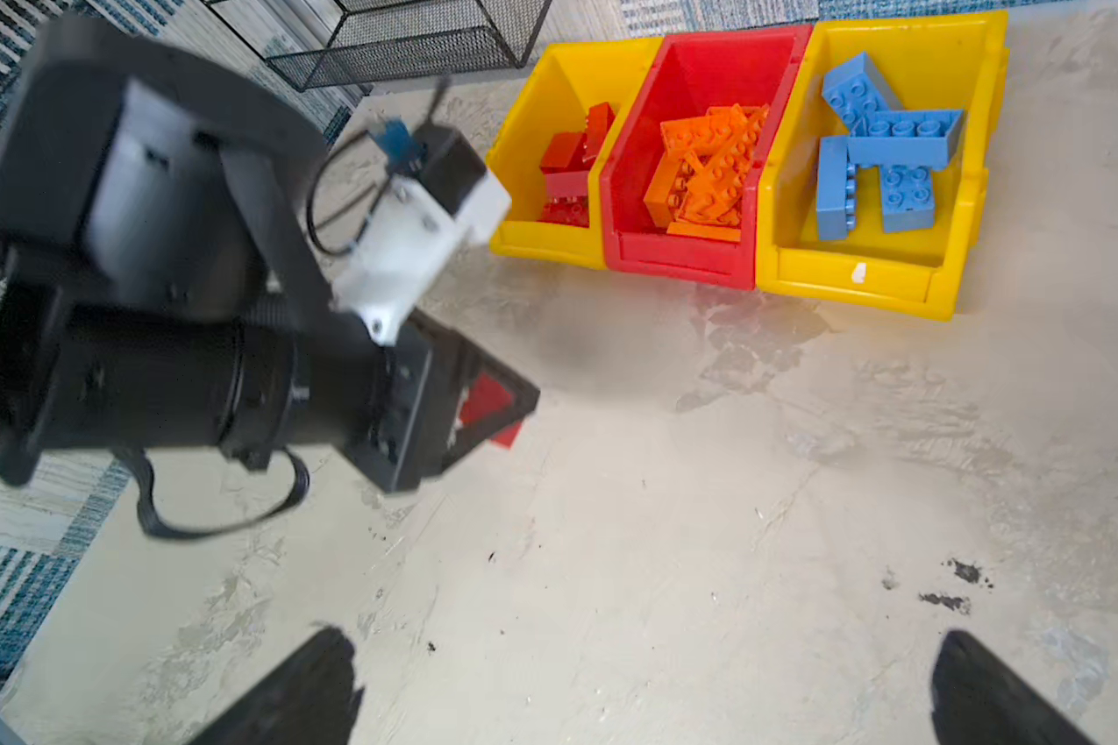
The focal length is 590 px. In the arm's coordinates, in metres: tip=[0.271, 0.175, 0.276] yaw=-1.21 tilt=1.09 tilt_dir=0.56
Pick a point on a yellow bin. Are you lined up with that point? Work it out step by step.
Yellow bin: pixel (942, 60)
Where the gripper would land if it went straight down: (824, 728)
Gap right in the image ≈ 0.146 m
Gap up in the image ≈ 0.351 m
Image right, in the arm's axes = (cos(yaw), sin(yaw)) = (cos(-1.21), sin(-1.21)) = (0.353, -0.936)
Image up, in the arm's axes = (-sin(yaw), cos(yaw)) = (0.936, 0.353)
Move = gap right × image right + gap up × image up = 0.146 × (0.353, -0.936) + 0.351 × (0.936, 0.353) = (0.380, -0.013) m
New position = tip + move = (0.271, 0.175) + (0.380, -0.013) = (0.651, 0.162) m
Length of the move = √(0.380² + (-0.013)²) = 0.380 m
Lined up (within 0.02 m)? 0.380 ≥ 0.02, so no
